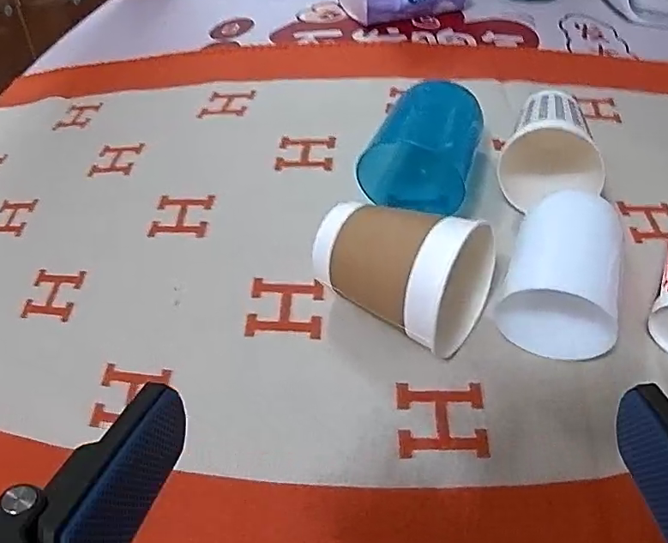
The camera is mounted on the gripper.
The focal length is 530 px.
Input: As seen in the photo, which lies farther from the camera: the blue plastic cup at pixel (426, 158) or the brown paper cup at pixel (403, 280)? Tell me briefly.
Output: The blue plastic cup is farther.
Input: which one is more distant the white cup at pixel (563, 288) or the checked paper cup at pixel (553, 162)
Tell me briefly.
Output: The more distant is the checked paper cup.
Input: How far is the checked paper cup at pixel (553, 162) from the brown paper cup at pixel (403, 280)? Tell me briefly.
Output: The distance is about 14.9 cm.
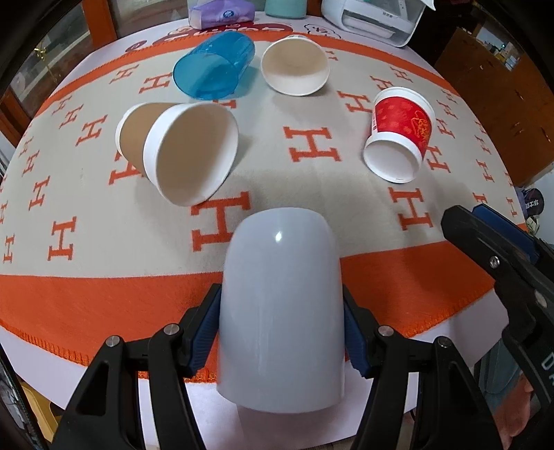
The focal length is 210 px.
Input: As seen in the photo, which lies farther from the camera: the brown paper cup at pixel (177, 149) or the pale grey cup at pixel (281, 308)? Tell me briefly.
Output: The brown paper cup is farther.
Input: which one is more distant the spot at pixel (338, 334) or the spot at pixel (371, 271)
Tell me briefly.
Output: The more distant is the spot at pixel (371, 271).
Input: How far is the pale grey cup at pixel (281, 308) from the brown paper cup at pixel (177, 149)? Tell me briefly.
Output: The distance is about 10.0 cm.
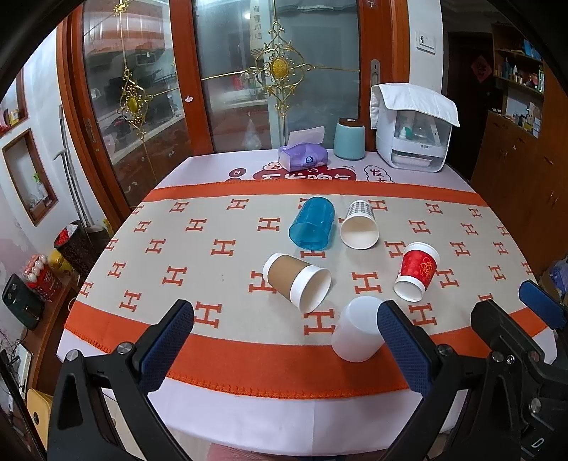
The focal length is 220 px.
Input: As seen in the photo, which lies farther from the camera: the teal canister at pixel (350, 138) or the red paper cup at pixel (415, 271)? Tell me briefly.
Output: The teal canister is farther.
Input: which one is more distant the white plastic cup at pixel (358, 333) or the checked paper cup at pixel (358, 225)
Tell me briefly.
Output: The more distant is the checked paper cup.
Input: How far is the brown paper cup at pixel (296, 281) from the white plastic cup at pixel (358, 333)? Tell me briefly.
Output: The distance is about 10.5 cm.
